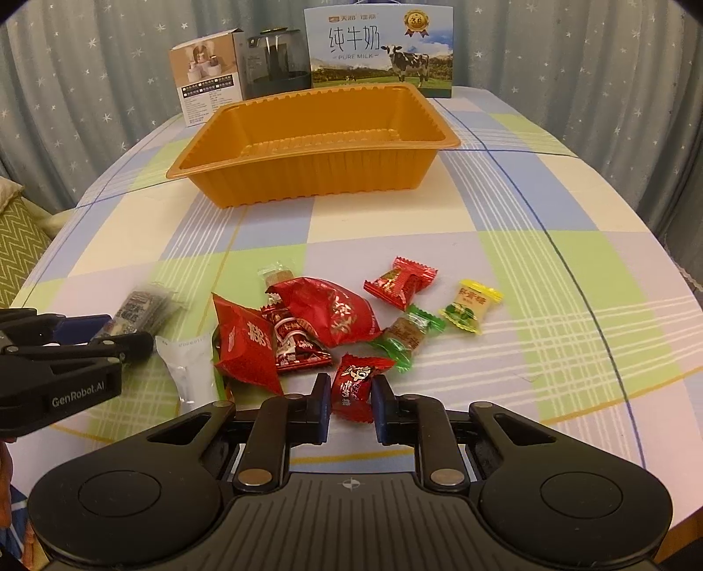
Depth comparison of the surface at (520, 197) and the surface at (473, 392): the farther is the surface at (520, 197).
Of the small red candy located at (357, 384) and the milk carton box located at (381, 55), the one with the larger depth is the milk carton box.
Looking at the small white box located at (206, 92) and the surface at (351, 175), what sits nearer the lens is the surface at (351, 175).
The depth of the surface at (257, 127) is 0.40 metres.
